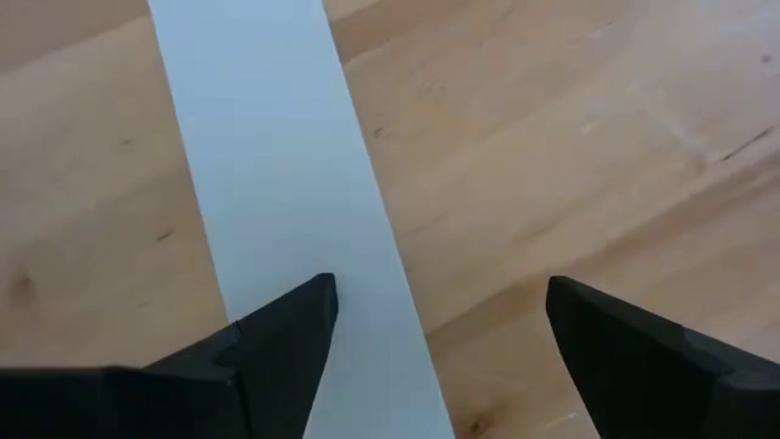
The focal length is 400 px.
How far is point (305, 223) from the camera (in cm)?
11.6
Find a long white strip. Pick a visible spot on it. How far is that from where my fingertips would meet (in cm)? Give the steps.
Where the fingertips would meet: at (429, 291), depth ≈ 11.0 cm
Long white strip: at (280, 165), depth ≈ 11.7 cm
Ahead = object depth - fingertip depth = 11.7 - 11.0 = 0.7 cm
Right of the fingertips ≈ -4.3 cm
Down from the fingertips ≈ -3.6 cm
Distance = sqrt(ahead^2 + right^2 + down^2) = sqrt(0.7^2 + (-4.3)^2 + (-3.6)^2) = 5.7 cm
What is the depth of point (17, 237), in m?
0.108
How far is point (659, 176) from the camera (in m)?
0.127
